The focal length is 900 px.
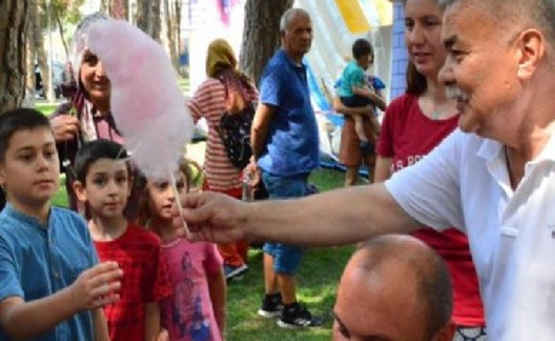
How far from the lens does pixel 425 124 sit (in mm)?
3249

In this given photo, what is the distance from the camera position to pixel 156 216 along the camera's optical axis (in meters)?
3.40

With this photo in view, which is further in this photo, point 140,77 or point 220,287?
point 220,287

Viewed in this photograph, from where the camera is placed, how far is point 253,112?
593 cm

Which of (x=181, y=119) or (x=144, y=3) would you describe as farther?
(x=144, y=3)

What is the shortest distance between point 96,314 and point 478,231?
1.24 m

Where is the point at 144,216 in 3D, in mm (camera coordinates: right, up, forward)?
(-517, -178, 3474)

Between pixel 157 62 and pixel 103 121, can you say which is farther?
pixel 103 121

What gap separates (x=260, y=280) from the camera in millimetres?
6919

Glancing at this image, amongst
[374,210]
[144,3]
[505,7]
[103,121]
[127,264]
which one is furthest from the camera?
[144,3]

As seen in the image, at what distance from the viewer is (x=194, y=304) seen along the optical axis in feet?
11.0

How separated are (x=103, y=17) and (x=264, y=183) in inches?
146

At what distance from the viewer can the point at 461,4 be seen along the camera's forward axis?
196cm

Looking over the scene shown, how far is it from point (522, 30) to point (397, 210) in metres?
0.71

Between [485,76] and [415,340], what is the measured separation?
0.59 m

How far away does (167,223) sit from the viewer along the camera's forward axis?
3336 millimetres

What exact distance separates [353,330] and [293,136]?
402cm

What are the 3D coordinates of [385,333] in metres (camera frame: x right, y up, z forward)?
(0.20, -0.30, 1.71)

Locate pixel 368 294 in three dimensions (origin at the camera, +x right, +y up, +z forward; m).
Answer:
(0.17, -0.23, 1.72)

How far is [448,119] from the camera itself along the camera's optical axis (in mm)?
3193

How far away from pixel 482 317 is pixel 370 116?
276 inches

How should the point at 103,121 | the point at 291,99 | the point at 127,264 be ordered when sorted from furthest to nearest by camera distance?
the point at 291,99, the point at 103,121, the point at 127,264

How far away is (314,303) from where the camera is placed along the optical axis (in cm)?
632
